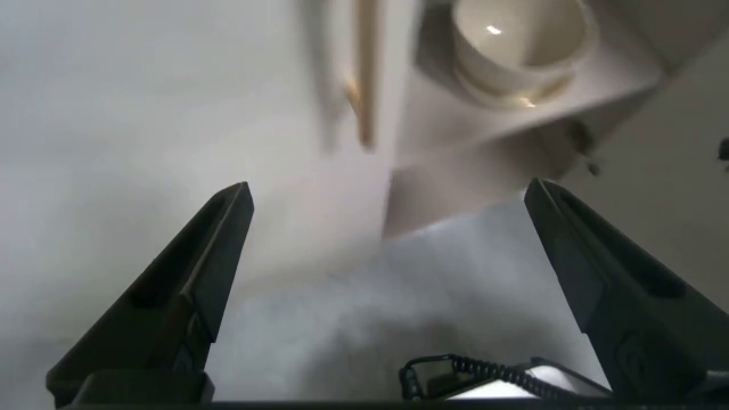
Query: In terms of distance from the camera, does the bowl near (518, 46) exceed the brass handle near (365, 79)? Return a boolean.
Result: true
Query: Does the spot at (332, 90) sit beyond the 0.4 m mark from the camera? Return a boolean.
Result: false
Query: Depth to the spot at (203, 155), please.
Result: It's roughly 0.227 m from the lens.
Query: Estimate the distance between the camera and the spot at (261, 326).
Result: It's 0.738 m away.
